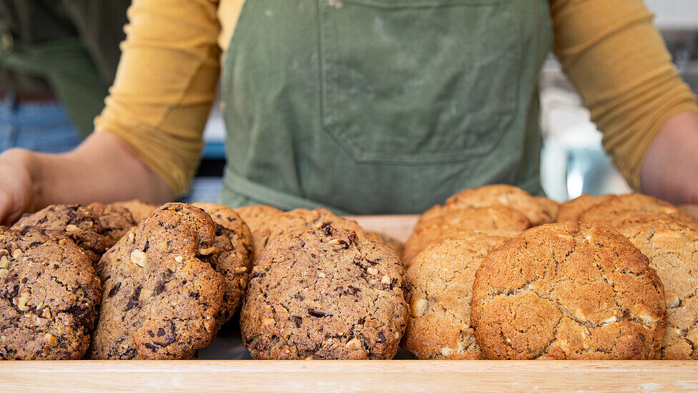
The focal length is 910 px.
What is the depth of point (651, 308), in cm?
48.7
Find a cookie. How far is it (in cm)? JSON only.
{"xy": [568, 296], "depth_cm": 49.2}
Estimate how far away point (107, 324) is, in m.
0.498
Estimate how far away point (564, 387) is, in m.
0.455
